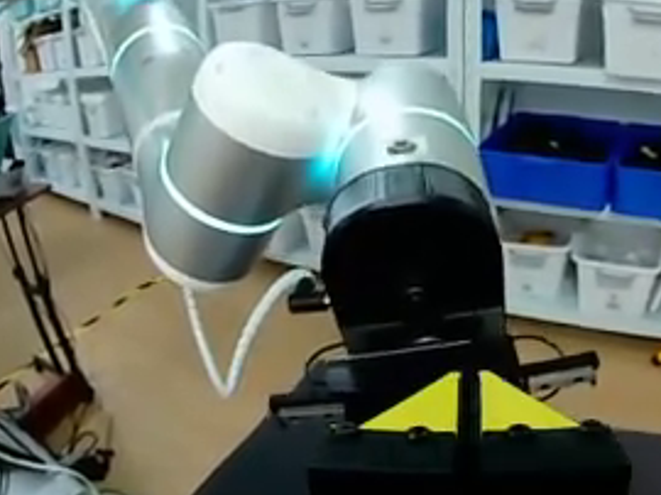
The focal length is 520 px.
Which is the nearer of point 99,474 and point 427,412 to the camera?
point 427,412

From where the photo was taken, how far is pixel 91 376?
1.823 meters

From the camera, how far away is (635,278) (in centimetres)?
143.9

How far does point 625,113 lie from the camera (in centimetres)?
171.0

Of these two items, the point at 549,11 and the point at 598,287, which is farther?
the point at 598,287

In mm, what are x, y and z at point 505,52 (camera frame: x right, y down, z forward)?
(519, -597, 1434)

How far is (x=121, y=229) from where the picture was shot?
305.8 cm

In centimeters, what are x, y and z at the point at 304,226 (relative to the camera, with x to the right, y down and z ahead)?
(-11.4, -8.9, 227.0)

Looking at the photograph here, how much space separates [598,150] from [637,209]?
1.328 ft

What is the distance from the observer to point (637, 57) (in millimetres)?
1133

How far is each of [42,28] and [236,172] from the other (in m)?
3.891

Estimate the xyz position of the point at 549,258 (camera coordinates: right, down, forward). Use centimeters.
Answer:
(72.7, 4.5, 162.0)

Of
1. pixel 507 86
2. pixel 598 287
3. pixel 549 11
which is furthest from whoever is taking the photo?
pixel 507 86

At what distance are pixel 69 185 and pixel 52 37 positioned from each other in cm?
107.3

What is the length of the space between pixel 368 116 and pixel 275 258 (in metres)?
2.002

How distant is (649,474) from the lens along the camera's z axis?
380 millimetres

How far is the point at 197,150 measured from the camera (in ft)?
1.029

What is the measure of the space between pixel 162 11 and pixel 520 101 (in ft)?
5.766

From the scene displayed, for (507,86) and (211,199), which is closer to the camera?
(211,199)

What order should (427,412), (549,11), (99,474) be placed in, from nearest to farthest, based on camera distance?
1. (427,412)
2. (549,11)
3. (99,474)

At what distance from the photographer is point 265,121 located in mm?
302

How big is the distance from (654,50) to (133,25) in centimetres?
125.5

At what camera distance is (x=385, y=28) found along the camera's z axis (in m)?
1.616
